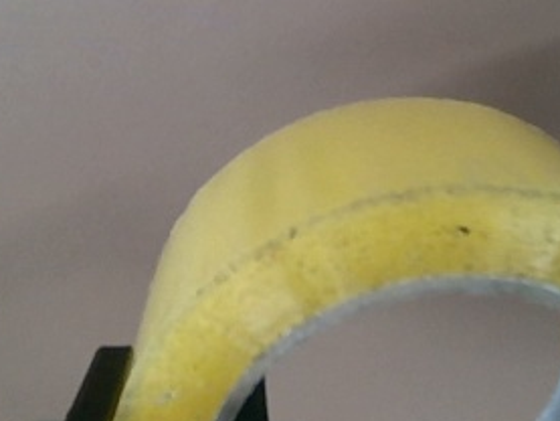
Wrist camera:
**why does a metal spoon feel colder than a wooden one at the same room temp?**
Metal conducts heat away from your hand faster than wood does.

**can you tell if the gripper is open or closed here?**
Not for certain, since only small dark parts that may be the gripper show near the bottom left.

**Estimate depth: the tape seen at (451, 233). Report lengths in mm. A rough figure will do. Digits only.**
111

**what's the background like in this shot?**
It's a plain, smooth grayish surface with soft shadows.

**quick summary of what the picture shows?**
A close-up of part of a yellowish roll of tape against a plain grayish background, with small black parts at the lower left.

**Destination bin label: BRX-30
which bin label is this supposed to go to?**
It should go to bin BRX-30.

